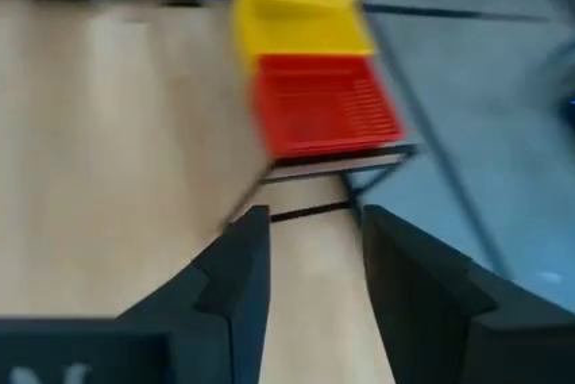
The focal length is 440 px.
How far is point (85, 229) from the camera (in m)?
0.514
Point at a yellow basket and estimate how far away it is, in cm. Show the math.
Location: (280, 27)
Endpoints: (235, 35), (358, 18)
Apparent span = √((358 − 235)² + (35 − 18)²) = 124 px
Real span ≈ 16.6 cm
Depth = focal length × real span ÷ apparent span = 440 × 16.6 ÷ 124 = 58.9 cm
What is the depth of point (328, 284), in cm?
59.3
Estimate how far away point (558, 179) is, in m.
2.276
